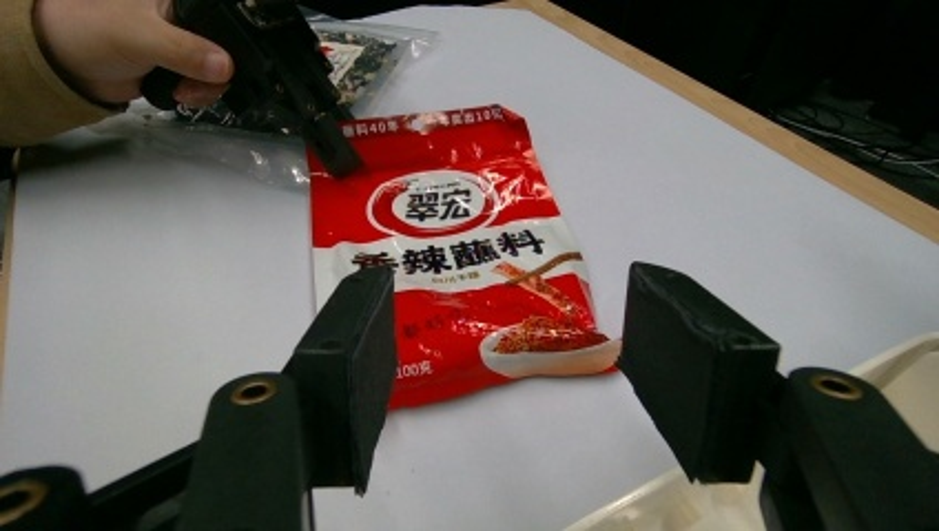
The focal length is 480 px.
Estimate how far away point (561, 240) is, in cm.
29.2
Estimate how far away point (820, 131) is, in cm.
164.9
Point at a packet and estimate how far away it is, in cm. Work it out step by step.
Position in the image: (444, 215)
Edge pixels: (314, 276), (567, 230)
Apparent span = √((567 - 314)² + (276 - 230)²) = 257 px
Actual span ≈ 15.4 cm
Distance from the camera = focal length × actual span / apparent span = 480 × 15.4 / 257 = 28.8 cm
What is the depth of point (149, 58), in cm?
27.1
